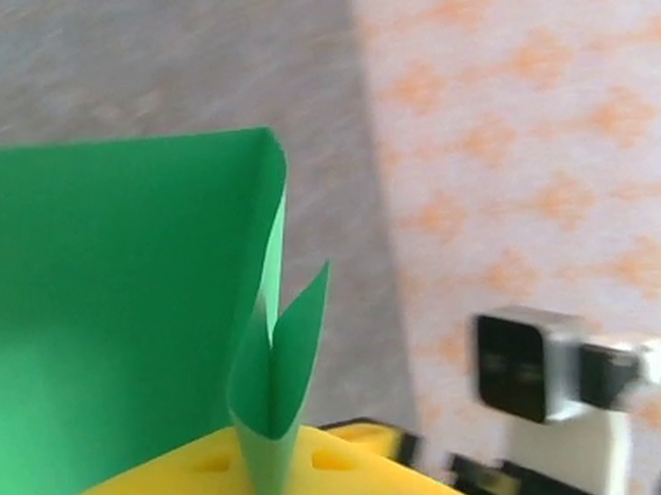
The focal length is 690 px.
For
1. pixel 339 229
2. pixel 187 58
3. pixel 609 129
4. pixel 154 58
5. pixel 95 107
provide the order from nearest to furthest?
pixel 95 107, pixel 154 58, pixel 187 58, pixel 339 229, pixel 609 129

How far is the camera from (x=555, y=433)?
289 millimetres

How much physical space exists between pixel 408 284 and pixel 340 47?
0.902 ft

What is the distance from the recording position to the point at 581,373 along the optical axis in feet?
0.920

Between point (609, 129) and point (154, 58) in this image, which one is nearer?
point (154, 58)

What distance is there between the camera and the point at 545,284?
716mm

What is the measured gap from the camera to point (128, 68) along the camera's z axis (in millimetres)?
377

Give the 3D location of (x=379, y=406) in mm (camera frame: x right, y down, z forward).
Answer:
(43, 143, 635)

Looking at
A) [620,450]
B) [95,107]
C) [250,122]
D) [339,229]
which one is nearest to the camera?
[620,450]

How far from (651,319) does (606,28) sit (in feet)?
0.910

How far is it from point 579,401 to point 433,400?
0.510 meters

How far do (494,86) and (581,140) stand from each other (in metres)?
0.100

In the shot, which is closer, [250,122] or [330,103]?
[250,122]

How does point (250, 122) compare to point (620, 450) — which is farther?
point (250, 122)

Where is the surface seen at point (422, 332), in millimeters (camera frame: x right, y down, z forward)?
(100, 92, 777)

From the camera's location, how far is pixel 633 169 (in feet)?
2.192

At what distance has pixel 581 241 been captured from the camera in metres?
0.696

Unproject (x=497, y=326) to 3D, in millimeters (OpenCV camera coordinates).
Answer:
(69, 32, 295)

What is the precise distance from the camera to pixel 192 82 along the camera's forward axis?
43.0 cm

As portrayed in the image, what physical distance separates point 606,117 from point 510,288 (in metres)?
0.192

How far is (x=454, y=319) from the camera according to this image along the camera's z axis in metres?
0.760

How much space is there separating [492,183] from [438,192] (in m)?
0.057

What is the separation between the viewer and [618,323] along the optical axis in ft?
2.276
